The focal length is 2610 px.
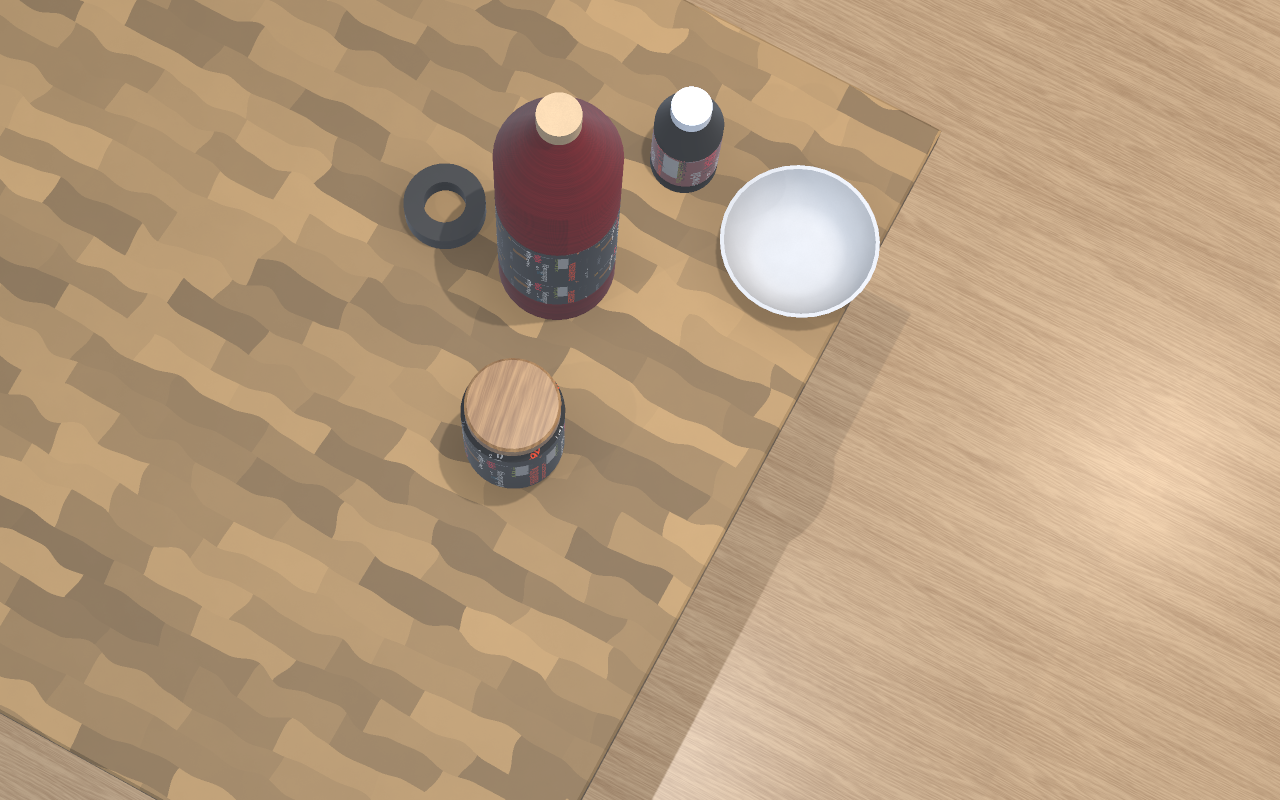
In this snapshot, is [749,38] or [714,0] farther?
[714,0]

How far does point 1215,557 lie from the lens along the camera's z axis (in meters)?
2.704

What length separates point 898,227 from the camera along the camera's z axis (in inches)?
109.62

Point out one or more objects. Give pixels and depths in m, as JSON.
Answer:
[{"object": "bowl", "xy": [799, 241], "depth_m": 1.973}]

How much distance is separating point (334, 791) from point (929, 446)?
1.035 meters

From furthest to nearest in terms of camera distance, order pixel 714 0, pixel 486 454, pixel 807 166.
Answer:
pixel 714 0, pixel 807 166, pixel 486 454

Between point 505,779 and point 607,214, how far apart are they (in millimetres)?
415

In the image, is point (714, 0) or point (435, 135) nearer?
point (435, 135)

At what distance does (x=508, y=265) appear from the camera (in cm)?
188.3

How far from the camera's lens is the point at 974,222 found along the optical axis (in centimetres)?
278.9

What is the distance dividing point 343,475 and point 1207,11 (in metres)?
1.352

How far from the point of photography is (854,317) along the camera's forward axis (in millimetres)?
2757

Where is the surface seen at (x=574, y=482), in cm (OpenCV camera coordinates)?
(-4.8, 6.1, 192.3)

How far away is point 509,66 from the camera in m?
2.006

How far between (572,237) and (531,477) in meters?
0.208

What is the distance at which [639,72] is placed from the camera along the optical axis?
6.590 feet

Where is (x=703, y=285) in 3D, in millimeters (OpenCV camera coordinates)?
(48, -86, 1966)

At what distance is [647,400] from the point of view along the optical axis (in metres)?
1.941
